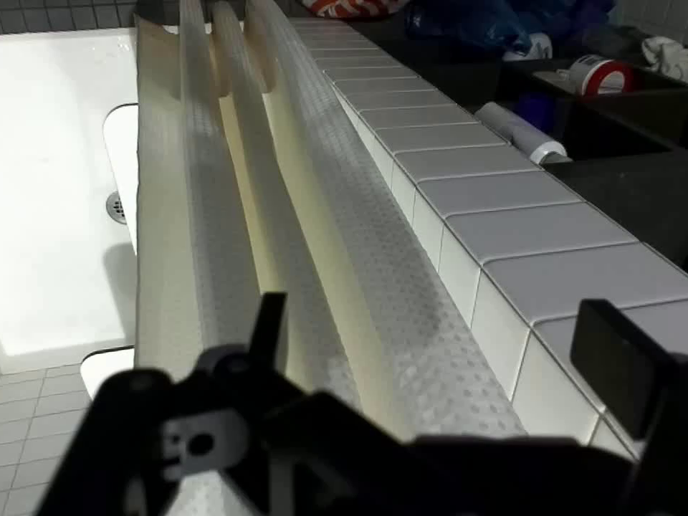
pixel 72,132 distance from viewpoint = 44.9 inches
pixel 60,271 distance from pixel 112,244 = 6.0 inches
distance pixel 618,442 to pixel 13,453 = 56.9 inches
pixel 565,403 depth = 13.2 inches
